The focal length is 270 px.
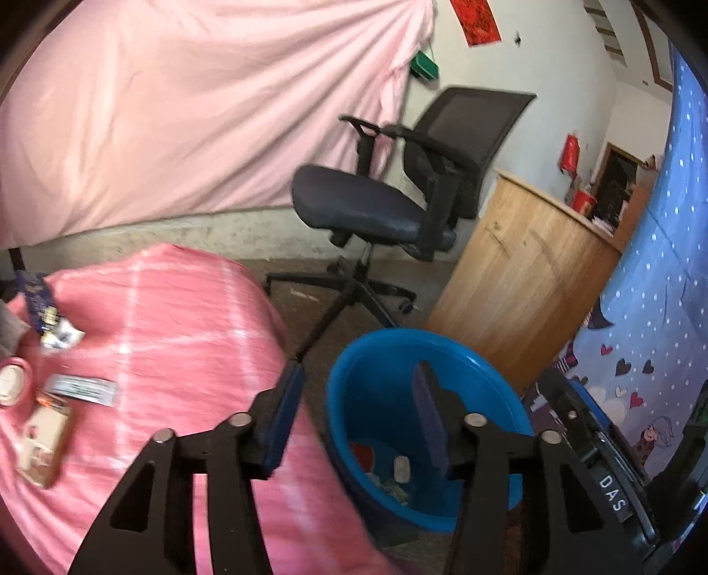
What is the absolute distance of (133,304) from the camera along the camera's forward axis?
7.41 inches

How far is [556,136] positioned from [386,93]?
5.731ft

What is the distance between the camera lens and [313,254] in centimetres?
133.2

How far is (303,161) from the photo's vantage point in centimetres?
95.9

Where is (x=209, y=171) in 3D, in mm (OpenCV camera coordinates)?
(-540, -472, 825)

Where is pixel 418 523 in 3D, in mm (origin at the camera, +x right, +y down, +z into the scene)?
(50, 179, 157)

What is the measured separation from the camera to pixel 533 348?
1.752ft

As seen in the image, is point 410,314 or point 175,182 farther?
point 410,314

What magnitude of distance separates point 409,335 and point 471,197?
442 millimetres

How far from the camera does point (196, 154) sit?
75.9cm

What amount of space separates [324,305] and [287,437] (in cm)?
100.2

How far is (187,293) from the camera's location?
8.84 inches

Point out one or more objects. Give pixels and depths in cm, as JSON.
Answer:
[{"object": "pink counter", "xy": [186, 336], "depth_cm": 19.0}]

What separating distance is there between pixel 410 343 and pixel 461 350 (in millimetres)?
82

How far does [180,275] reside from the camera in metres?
0.235

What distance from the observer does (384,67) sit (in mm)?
787

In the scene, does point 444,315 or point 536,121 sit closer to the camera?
point 444,315

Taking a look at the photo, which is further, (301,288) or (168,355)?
(301,288)
